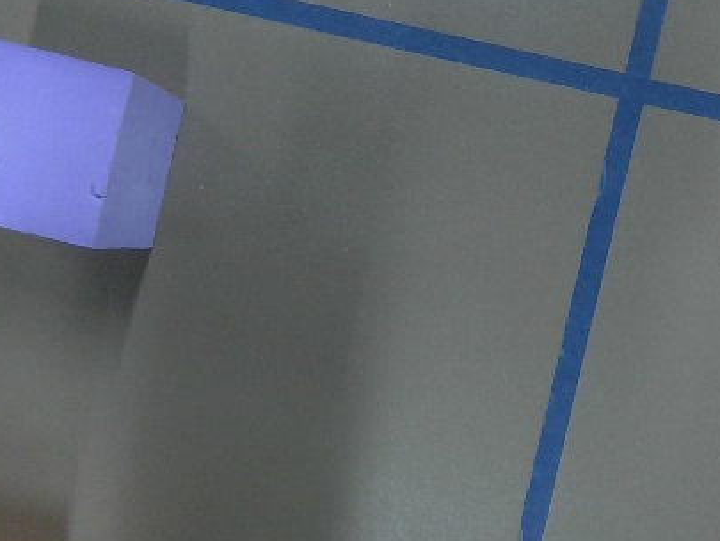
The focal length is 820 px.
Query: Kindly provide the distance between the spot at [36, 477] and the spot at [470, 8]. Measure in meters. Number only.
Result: 0.256
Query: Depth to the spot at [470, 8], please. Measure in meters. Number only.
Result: 0.323
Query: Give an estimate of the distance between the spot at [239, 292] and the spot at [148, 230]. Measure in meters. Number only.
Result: 0.043
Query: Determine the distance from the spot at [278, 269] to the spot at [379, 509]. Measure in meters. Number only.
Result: 0.104
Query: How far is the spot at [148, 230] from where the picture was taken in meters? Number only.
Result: 0.325
